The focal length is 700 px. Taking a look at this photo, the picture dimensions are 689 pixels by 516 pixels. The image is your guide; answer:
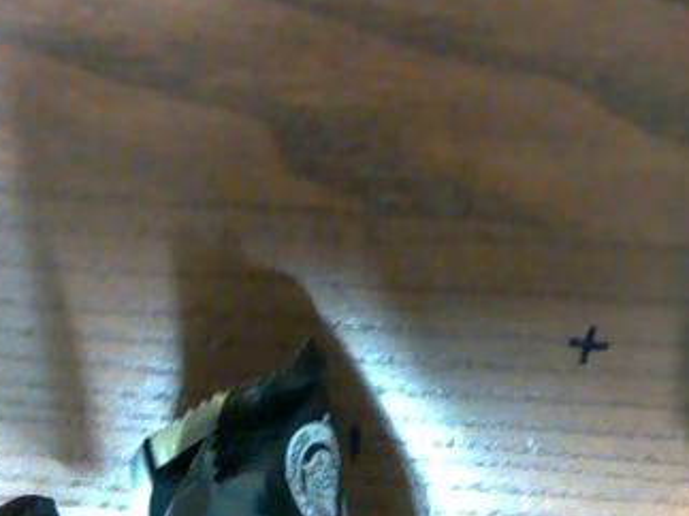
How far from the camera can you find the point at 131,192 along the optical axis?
97 millimetres

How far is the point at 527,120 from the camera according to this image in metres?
0.093

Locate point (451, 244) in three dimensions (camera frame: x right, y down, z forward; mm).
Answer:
(15, -2, 98)

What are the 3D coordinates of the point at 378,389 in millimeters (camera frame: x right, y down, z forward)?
(5, 20, 103)

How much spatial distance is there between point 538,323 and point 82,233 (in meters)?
0.066

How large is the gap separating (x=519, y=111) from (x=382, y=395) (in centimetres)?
4.5

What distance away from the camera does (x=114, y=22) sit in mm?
91

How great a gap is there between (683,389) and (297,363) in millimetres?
60

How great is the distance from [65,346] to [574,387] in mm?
76

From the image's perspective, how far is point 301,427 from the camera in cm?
8.6

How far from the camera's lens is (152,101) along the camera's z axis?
94 millimetres

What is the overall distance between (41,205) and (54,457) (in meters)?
0.039

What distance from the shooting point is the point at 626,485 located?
0.353 feet

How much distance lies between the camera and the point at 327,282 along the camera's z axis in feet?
0.326

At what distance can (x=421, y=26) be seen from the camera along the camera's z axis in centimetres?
9.1

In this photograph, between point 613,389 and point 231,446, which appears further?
point 613,389

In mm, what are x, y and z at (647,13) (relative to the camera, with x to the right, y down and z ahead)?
(40, -32, 90)

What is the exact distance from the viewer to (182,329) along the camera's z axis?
3.99 inches

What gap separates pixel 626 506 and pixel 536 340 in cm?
3.4
